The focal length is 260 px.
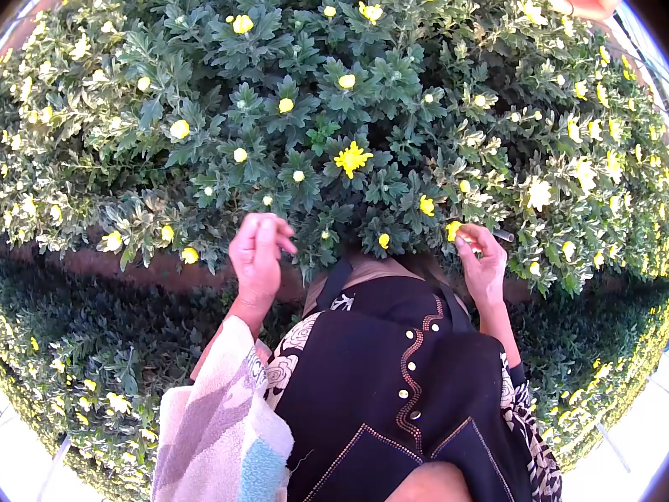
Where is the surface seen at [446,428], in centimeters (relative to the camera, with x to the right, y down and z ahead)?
(9.4, 14.4, 16.0)

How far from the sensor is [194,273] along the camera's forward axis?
1.176 m

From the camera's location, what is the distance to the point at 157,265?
124.2 cm

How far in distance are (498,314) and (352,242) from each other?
346 millimetres

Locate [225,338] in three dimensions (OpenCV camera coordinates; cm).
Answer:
(-13.8, 11.1, 29.3)

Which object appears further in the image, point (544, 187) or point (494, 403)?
point (544, 187)

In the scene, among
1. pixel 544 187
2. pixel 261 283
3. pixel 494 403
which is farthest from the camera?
pixel 544 187

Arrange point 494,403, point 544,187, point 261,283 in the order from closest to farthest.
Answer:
1. point 494,403
2. point 261,283
3. point 544,187

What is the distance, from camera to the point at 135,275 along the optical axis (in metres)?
1.190

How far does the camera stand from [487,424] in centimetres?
16.9

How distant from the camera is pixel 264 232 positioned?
31.5cm

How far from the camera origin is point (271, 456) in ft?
0.364

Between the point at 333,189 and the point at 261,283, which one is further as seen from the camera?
the point at 333,189

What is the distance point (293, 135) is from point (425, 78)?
445mm

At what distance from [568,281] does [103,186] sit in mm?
1362

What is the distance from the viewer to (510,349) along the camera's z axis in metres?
0.335

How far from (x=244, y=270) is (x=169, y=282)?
1.209 metres

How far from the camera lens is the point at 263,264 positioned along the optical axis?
31.6cm

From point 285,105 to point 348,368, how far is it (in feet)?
1.164

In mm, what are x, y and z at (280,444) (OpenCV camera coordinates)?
(-31, 116, 120)

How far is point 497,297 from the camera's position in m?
0.351

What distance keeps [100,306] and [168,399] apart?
3.007 ft
